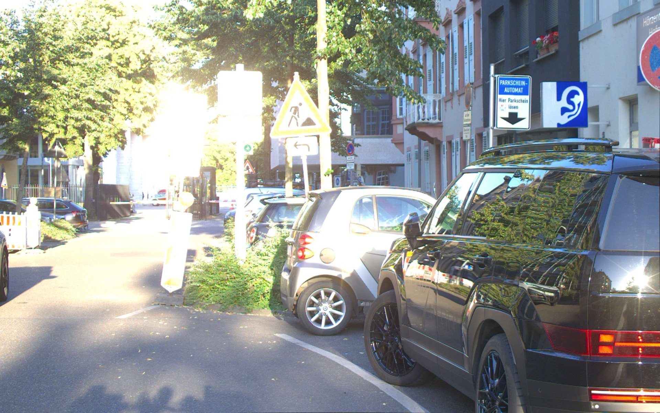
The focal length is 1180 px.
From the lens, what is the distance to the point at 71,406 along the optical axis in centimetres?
821

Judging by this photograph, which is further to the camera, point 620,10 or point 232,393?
point 620,10

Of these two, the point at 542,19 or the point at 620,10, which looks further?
the point at 542,19

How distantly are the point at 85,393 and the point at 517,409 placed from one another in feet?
13.1

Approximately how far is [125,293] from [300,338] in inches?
260

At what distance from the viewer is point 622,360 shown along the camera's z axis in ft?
17.3

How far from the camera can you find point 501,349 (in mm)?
6188

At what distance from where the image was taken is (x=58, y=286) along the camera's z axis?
1929cm

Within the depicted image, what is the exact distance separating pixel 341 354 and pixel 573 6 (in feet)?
46.1

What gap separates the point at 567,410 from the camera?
5.36m

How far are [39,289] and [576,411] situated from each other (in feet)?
47.0

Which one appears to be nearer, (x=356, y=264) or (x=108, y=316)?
(x=356, y=264)

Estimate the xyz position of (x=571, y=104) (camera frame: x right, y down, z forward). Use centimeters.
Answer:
(427, -169, 2062)

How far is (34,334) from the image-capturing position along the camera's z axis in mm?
12398

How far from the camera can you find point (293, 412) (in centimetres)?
795

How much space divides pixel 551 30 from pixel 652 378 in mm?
20861

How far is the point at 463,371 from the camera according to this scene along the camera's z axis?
7096 millimetres

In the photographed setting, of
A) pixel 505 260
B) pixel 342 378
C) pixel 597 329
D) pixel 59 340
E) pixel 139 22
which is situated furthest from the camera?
pixel 139 22

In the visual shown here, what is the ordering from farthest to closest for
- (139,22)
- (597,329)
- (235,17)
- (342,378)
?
1. (139,22)
2. (235,17)
3. (342,378)
4. (597,329)

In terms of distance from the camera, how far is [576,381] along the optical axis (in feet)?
17.6

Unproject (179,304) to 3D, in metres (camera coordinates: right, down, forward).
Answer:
(-2.03, 1.38, 16.06)

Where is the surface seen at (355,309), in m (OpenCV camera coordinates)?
(0.29, 1.10, 12.17)

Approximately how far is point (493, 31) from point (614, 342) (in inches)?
1127
